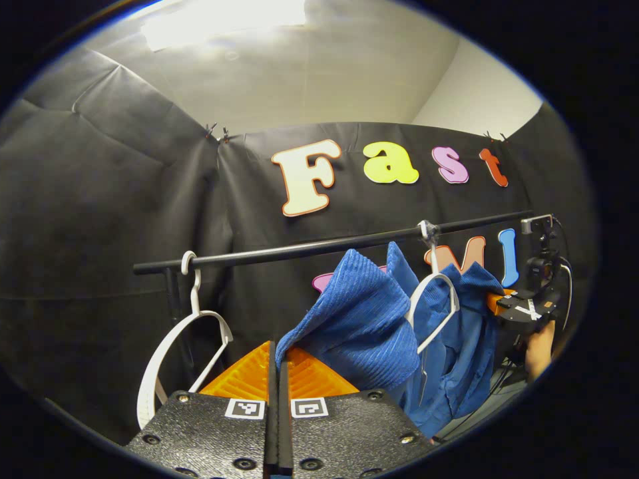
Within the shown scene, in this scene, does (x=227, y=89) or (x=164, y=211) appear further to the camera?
(x=227, y=89)

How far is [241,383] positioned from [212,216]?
65.8 centimetres

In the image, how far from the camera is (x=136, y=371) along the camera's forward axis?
195 mm

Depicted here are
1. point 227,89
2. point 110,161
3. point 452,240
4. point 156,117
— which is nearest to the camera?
point 110,161

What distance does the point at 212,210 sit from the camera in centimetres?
63.8

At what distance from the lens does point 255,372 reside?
0.290 ft

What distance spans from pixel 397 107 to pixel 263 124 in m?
1.471

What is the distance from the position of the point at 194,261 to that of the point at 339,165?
686 millimetres

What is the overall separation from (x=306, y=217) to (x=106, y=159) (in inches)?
24.52

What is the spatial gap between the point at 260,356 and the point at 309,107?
2218 millimetres

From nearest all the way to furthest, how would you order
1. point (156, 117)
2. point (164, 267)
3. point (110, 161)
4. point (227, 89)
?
1. point (164, 267)
2. point (110, 161)
3. point (156, 117)
4. point (227, 89)

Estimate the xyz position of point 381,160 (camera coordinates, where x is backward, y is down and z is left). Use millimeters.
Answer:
(-770, -349, -257)

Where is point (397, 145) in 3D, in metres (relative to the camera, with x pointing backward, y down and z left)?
(-0.794, -0.452, -0.357)

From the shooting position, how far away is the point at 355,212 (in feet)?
2.351

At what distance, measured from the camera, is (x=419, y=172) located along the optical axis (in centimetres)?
76.4

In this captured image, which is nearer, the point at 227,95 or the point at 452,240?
the point at 452,240

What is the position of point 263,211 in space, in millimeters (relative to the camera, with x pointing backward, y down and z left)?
(-734, -116, 196)

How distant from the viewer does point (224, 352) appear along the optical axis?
56.3 centimetres

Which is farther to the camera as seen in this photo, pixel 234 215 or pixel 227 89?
pixel 227 89

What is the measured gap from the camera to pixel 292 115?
70.29 inches

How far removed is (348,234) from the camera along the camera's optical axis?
70.0 centimetres

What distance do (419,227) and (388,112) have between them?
7.479 feet

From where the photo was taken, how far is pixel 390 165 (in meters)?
0.765
